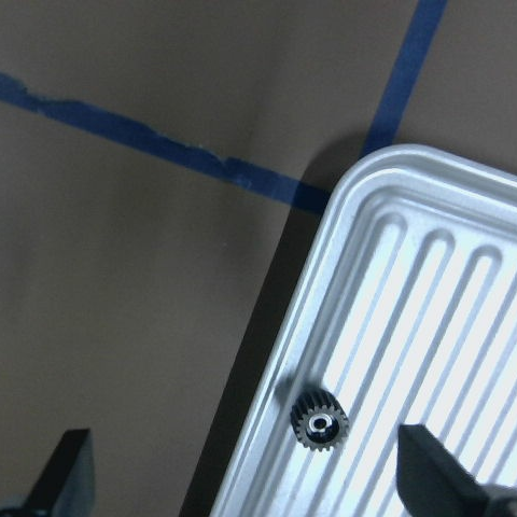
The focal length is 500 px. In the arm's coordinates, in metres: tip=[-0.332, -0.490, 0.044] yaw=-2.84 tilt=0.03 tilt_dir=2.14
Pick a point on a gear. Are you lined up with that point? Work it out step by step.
Gear: at (318, 417)
Spot straight below the gripper: (232, 382)
Error right in the image ≈ 0.033 m
Error up in the image ≈ -0.011 m
Image right, in the arm's axes = (cos(yaw), sin(yaw)) = (cos(-2.84), sin(-2.84)) = (-0.955, -0.297)
Image up, in the arm's axes = (-sin(yaw), cos(yaw)) = (0.297, -0.955)
Move = error right × image right + error up × image up = 0.033 × (-0.955, -0.297) + (-0.011) × (0.297, -0.955) = (-0.035, 0.001) m
Goal = tip + move = (-0.332, -0.490) + (-0.035, 0.001) = (-0.367, -0.489) m
Length of the move = √((-0.035)² + 0.001²) = 0.035 m
Lined up (within 0.02 m)? 0.035 ≥ 0.02, so no
